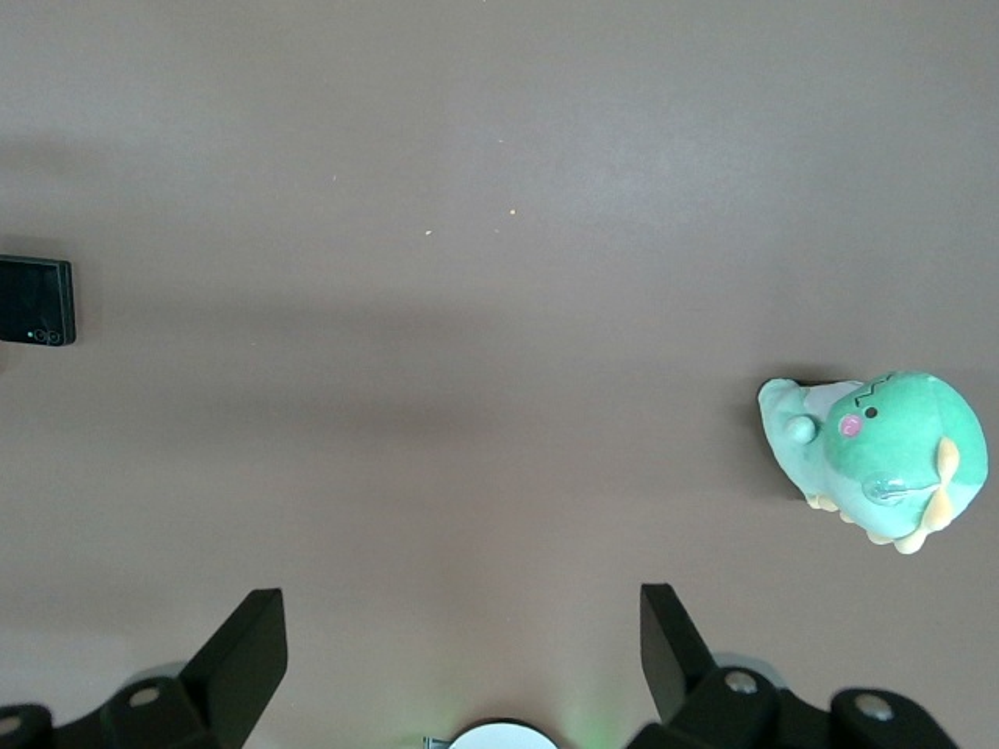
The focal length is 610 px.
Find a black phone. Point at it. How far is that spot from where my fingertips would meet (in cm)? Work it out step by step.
Where the fingertips would meet: at (463, 596), depth ≈ 16.4 cm
Black phone: at (36, 287), depth ≈ 57.4 cm
Ahead = object depth - fingertip depth = 57.4 - 16.4 = 41.0 cm
Right of the fingertips ≈ -43.7 cm
Down from the fingertips ≈ -14.5 cm
Straight-line distance = √(ahead² + right² + down²) = √(41.0² + (-43.7)² + (-14.5)²) = 61.7 cm
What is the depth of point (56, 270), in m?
0.569
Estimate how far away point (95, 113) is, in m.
0.547
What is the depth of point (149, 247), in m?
0.575
